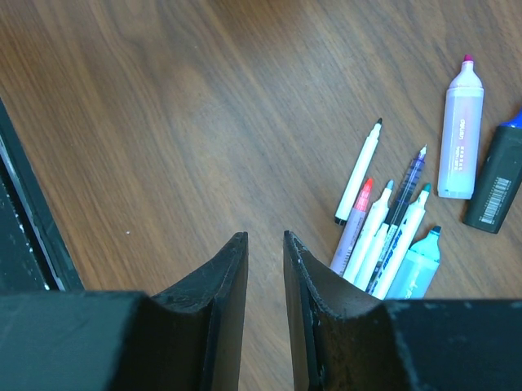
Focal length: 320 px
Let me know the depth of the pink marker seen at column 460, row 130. 0.225m
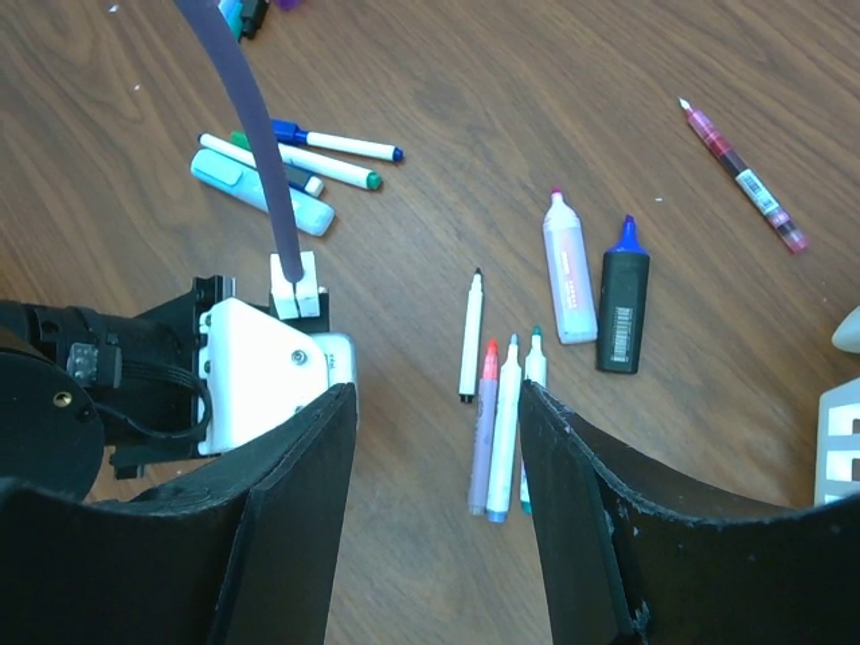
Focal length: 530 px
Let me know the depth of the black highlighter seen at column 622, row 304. 0.317m
